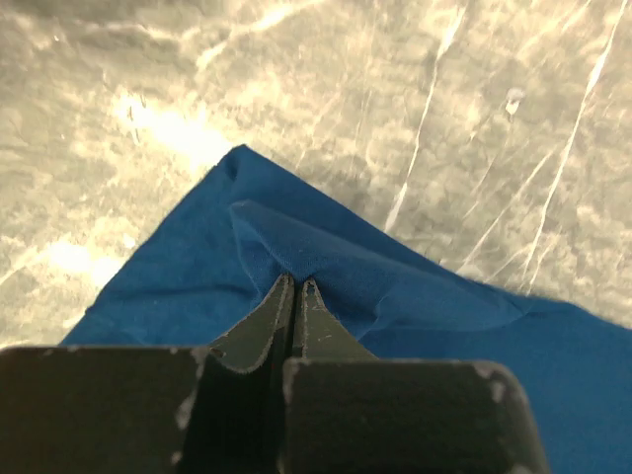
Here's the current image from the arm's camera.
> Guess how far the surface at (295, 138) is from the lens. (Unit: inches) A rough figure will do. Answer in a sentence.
Its depth is about 9 inches.
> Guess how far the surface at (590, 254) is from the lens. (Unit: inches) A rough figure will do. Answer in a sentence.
Its depth is about 10 inches.
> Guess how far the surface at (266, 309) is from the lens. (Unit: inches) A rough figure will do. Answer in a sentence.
Its depth is about 4 inches.
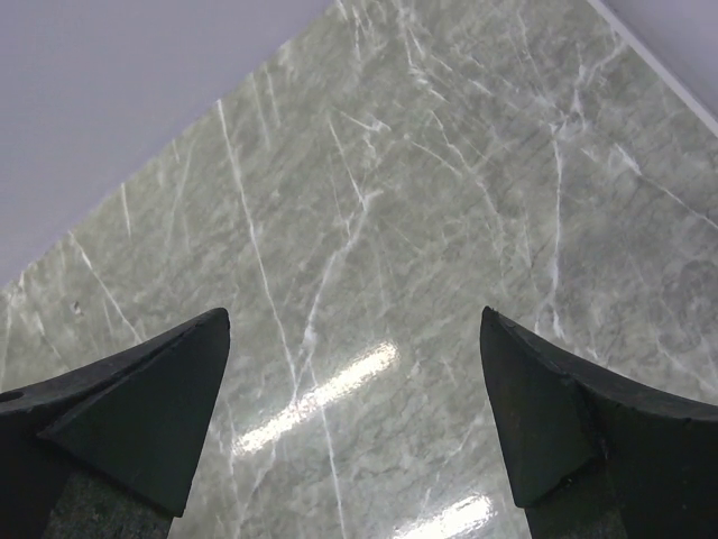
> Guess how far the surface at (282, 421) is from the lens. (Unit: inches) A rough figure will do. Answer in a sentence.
Its depth is about 16 inches.
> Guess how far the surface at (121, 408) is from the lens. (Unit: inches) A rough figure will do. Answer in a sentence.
Its depth is about 3 inches.
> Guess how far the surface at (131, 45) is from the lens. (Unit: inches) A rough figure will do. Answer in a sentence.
Its depth is about 15 inches.
